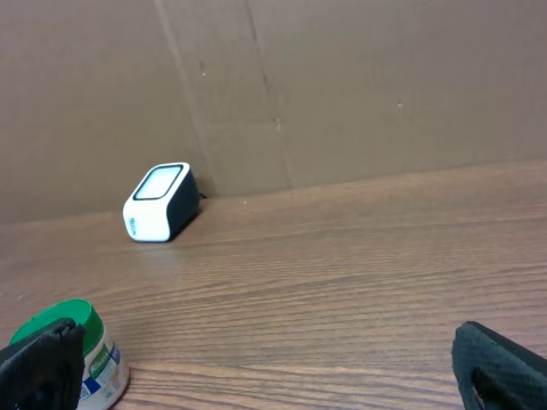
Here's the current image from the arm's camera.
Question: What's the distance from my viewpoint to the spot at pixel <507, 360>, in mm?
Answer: 73 millimetres

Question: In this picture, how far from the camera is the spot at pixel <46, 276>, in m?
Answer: 0.577 metres

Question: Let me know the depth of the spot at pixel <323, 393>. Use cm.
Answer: 28.5 centimetres

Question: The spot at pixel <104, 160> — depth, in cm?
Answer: 74.5 centimetres

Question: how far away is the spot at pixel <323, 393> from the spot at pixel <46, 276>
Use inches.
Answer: 19.3 inches

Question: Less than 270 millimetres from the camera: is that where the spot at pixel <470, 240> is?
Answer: no

